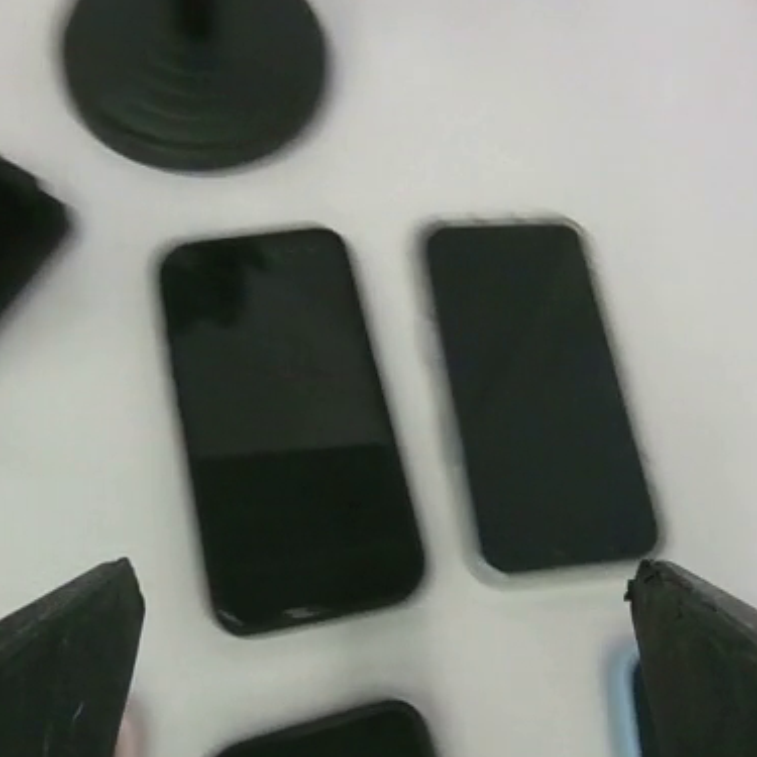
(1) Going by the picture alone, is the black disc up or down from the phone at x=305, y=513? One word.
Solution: up
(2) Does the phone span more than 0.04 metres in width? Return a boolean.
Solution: true
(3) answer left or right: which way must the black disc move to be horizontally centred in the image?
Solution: right
